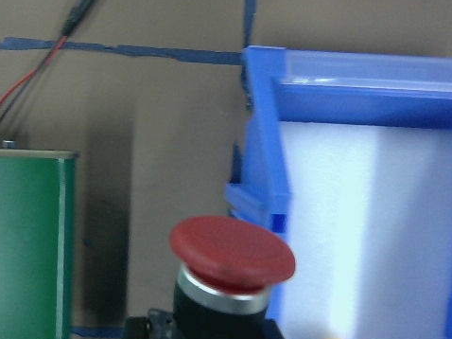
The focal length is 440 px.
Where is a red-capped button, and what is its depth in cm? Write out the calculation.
Location: (232, 253)
Edge pixels: (170, 235), (291, 275)
Apparent size = √((291 - 170)² + (275 - 235)²) = 127 px
Real size ≈ 4.0 cm
Distance = focal length · real size / apparent size = 440 · 4.0 / 127 = 13.9 cm
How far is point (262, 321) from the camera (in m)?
0.141
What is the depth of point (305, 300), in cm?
35.5
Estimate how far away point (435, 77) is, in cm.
31.1
